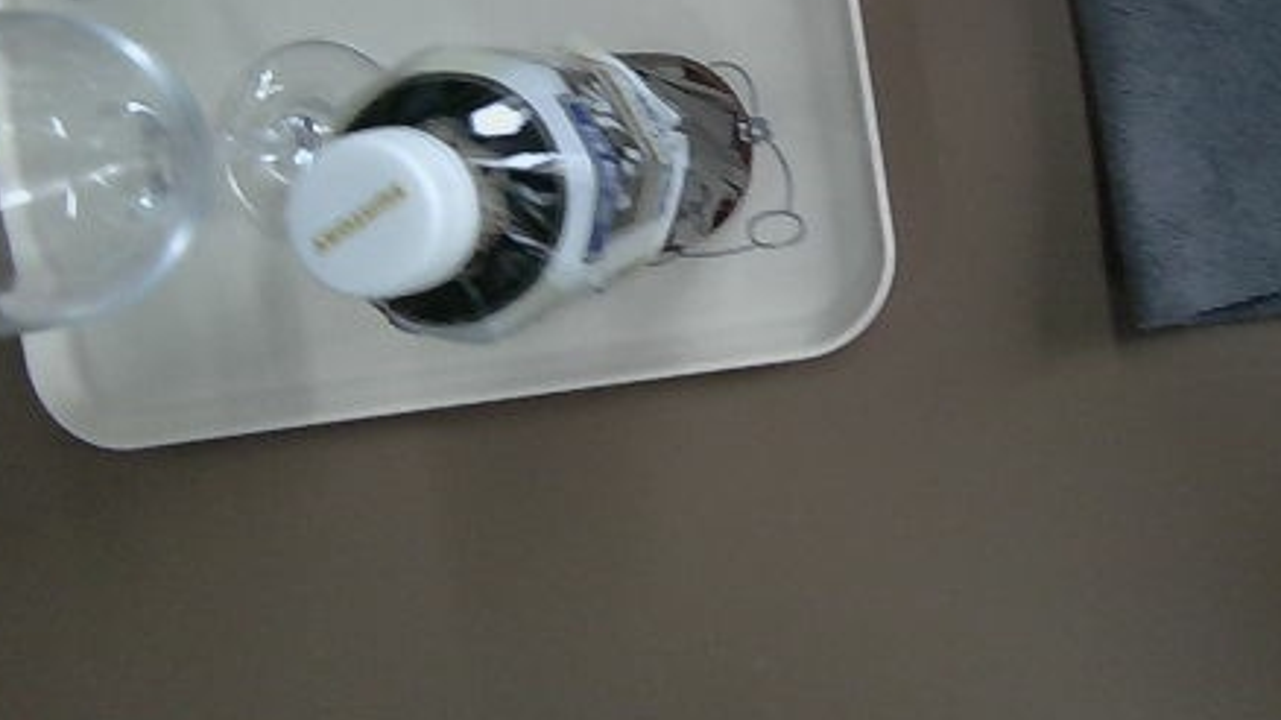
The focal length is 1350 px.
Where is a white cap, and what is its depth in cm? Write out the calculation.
Location: (410, 247)
Edge pixels: (288, 212), (481, 212)
Apparent size = 481 - 288 = 193 px
Real size: about 4.1 cm
Distance from the camera = focal length * real size / apparent size = 1350 * 4.1 / 193 = 28.7 cm
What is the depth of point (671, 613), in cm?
45.2
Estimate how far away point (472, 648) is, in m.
0.465
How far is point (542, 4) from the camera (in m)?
0.440
